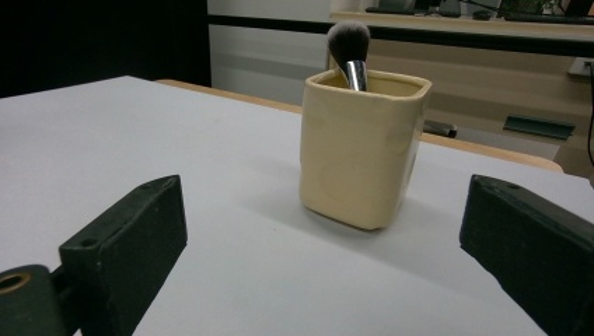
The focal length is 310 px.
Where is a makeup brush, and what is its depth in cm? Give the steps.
Pixel: (349, 35)
Endpoints: (348, 21), (348, 81)
Apparent size = 81 - 21 = 60 px
Real size: about 4.8 cm
Depth = focal length * real size / apparent size = 310 * 4.8 / 60 = 24.8 cm
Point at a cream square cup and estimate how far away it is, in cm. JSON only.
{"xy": [362, 126], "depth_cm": 19.7}
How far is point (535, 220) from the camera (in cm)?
6.0
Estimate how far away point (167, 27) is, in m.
1.486
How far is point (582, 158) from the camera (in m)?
1.131
